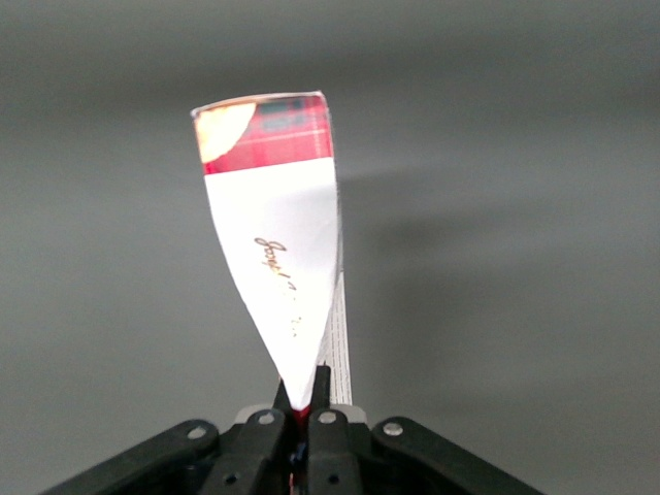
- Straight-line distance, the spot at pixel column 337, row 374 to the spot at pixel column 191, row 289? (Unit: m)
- 0.184 metres
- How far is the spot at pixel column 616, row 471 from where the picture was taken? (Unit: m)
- 0.465 metres
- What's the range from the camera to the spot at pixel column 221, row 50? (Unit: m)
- 0.395 metres
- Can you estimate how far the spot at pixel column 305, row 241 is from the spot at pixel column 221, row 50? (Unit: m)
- 0.349 metres
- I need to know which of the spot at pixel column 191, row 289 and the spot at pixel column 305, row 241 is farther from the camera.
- the spot at pixel column 191, row 289
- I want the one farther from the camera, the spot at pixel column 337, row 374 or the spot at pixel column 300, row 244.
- the spot at pixel column 337, row 374
